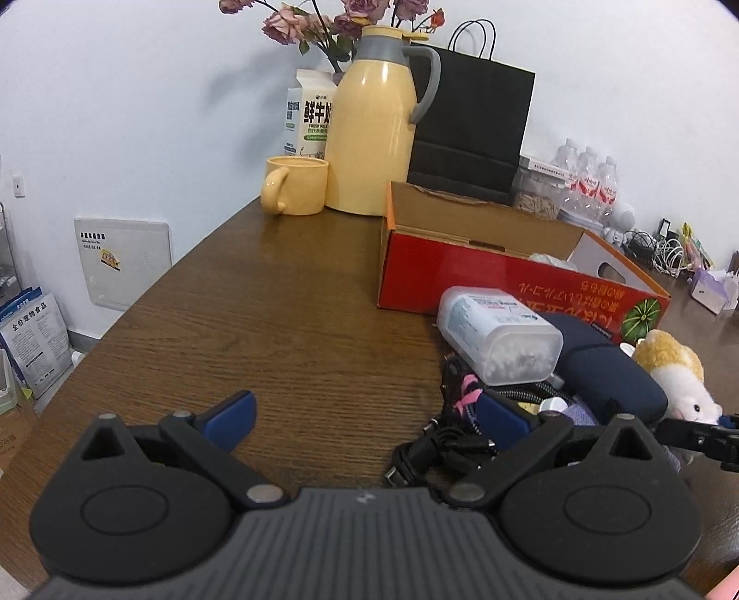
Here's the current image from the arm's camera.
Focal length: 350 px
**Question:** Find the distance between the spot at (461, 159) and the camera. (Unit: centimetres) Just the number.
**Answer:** 60.5

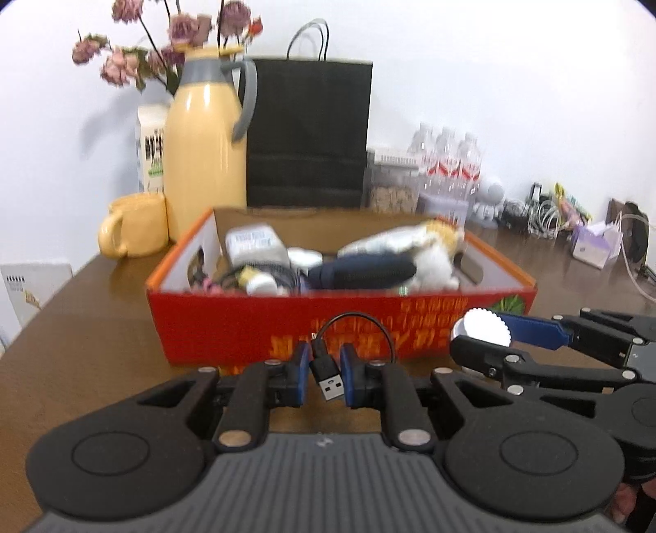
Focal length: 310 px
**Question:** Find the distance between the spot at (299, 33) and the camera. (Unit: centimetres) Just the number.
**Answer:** 51.4

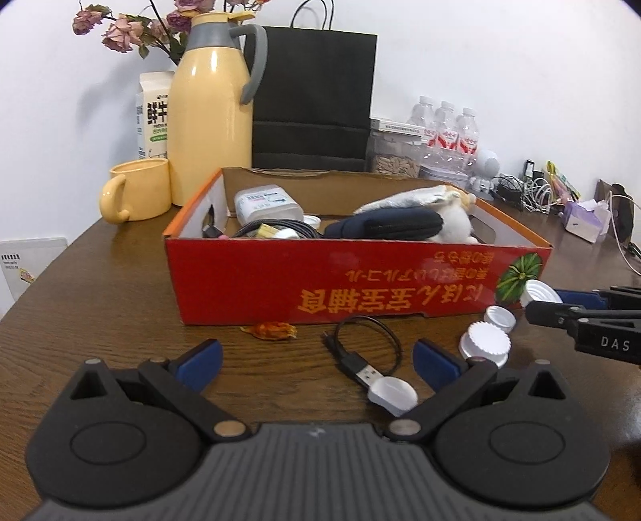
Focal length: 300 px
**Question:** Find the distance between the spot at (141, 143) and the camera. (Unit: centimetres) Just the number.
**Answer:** 44.3

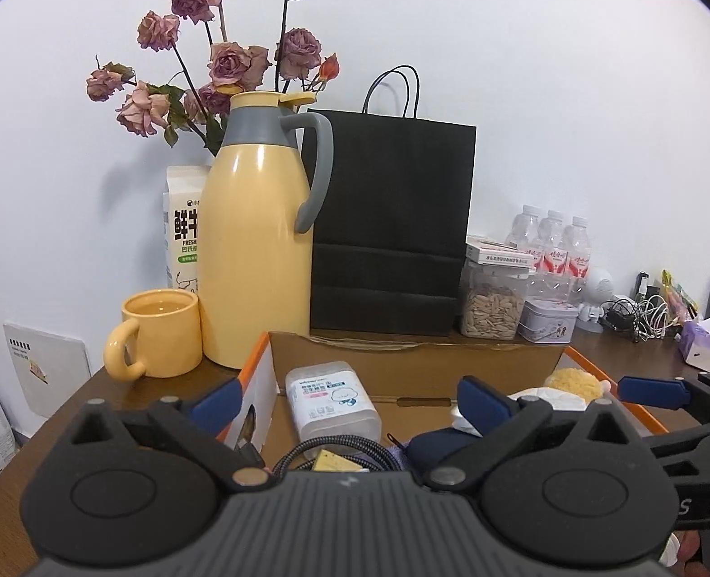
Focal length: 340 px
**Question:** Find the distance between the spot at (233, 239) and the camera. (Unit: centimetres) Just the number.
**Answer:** 32.9

